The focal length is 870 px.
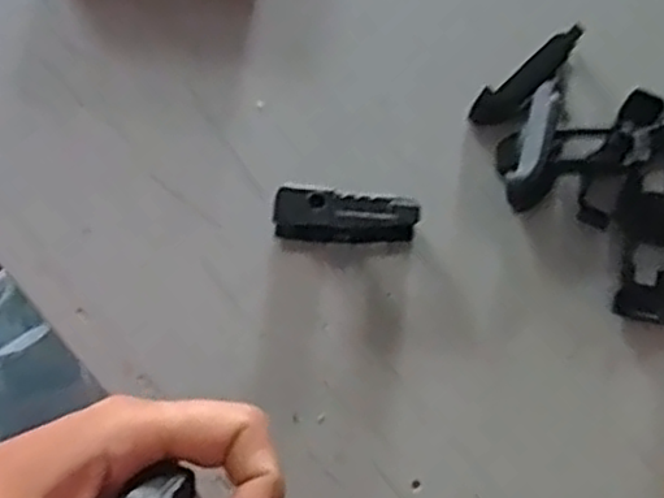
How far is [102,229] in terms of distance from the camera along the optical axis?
1.083ft

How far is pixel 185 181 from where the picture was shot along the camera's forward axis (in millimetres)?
336

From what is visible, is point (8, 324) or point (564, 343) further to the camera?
point (8, 324)

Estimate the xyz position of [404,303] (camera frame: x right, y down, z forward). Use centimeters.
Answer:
(2.7, 2.1, 32.5)

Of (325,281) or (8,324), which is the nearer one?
(325,281)

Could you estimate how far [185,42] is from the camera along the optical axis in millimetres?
352

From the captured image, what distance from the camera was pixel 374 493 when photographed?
30.8cm

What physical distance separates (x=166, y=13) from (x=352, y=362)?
16.1cm

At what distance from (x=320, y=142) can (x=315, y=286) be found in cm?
5.8

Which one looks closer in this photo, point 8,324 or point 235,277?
point 235,277

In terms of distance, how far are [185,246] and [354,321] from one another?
0.232ft

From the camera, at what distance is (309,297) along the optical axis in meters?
0.33

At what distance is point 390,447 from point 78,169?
0.516 feet

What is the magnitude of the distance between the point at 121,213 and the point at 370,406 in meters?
0.12

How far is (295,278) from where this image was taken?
32.8 centimetres

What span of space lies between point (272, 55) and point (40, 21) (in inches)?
3.64

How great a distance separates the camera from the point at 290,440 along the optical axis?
31.1 cm

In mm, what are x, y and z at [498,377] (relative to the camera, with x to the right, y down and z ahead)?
(61, 47, 318)

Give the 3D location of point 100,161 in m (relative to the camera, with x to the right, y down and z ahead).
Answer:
(-0.089, -0.033, 0.333)

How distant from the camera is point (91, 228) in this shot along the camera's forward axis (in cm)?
32.9

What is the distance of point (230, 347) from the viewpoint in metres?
0.32
